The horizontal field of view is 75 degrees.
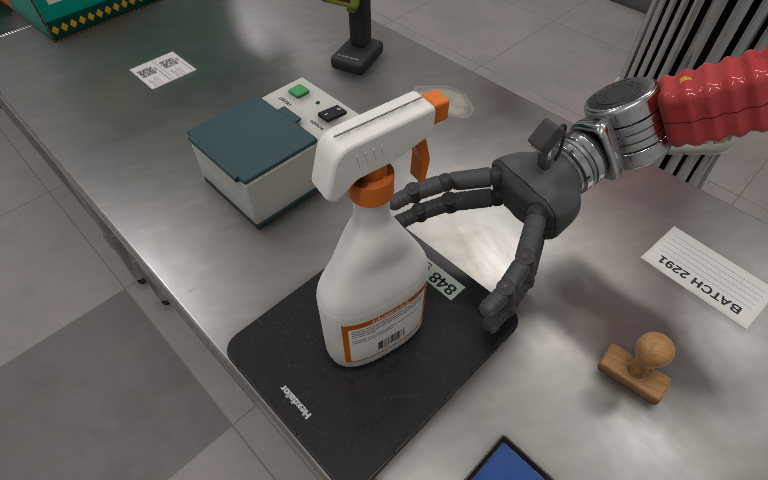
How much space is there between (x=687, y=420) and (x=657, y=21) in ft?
2.761

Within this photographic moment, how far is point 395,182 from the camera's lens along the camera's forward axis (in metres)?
0.683

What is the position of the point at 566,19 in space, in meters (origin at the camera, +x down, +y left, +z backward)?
(-1.152, -0.953, -2.623)

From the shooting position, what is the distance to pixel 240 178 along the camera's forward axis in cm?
56.2

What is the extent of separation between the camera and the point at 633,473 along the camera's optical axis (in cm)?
45.0

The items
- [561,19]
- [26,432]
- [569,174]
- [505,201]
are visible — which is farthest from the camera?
[561,19]

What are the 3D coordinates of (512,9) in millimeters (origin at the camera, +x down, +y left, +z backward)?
(-1235, -688, -2690)

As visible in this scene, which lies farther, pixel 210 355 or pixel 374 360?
pixel 210 355

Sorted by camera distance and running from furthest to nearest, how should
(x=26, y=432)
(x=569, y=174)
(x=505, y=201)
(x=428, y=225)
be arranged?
(x=26, y=432) → (x=428, y=225) → (x=505, y=201) → (x=569, y=174)

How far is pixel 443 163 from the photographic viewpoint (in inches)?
27.82

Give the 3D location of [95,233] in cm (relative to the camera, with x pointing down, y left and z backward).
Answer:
(-2.2, 98.3, -171.1)

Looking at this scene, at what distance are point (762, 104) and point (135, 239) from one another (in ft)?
2.197

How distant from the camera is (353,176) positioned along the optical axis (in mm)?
318

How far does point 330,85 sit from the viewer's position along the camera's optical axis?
0.825 m

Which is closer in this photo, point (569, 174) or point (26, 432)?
point (569, 174)

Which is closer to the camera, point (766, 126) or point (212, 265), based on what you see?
point (766, 126)

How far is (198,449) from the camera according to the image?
126.6 cm

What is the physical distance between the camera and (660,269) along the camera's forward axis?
58.8cm

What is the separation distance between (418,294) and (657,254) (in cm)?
33.4

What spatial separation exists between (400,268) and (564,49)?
7.874 ft

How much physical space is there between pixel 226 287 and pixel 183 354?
3.206 feet

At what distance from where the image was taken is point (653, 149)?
0.494 m

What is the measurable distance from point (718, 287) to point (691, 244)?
6.3cm
